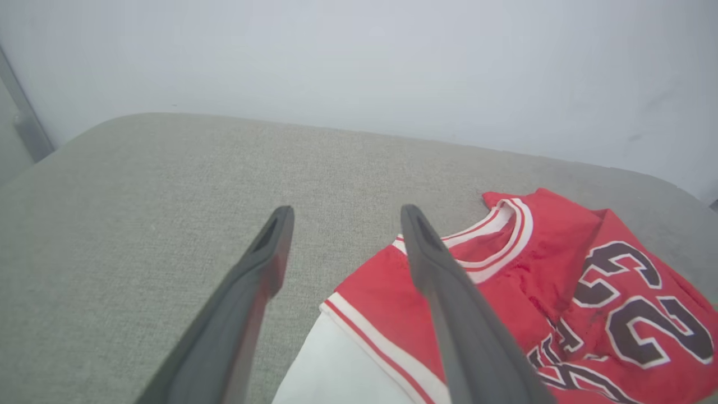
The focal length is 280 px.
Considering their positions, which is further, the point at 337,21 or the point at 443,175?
the point at 337,21

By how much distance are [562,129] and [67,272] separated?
2.887 ft

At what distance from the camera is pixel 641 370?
0.16 m

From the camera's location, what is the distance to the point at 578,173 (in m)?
0.46

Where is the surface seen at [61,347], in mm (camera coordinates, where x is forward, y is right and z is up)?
(165, -190, -99)

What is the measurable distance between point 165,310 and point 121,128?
1.046 feet

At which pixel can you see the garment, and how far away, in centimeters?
(533, 292), 22.6 centimeters

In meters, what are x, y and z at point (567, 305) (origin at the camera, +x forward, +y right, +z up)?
(0.212, 0.169, -0.089)

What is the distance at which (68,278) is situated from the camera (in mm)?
198

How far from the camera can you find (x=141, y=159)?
0.32m

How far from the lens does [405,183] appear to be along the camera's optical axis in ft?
1.14

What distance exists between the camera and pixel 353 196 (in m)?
0.31

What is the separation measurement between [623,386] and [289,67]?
622mm

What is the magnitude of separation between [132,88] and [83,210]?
0.45m

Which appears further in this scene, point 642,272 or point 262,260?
point 642,272

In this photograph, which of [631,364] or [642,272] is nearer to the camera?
[631,364]

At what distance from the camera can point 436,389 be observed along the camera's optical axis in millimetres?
170

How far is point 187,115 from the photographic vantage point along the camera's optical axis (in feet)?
1.42
